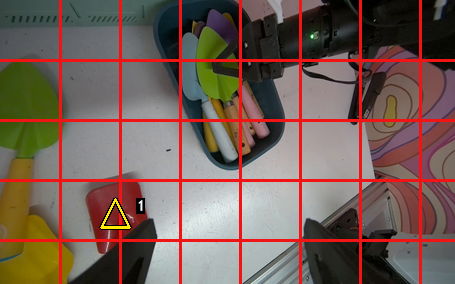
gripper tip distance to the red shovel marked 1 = 21.3cm.
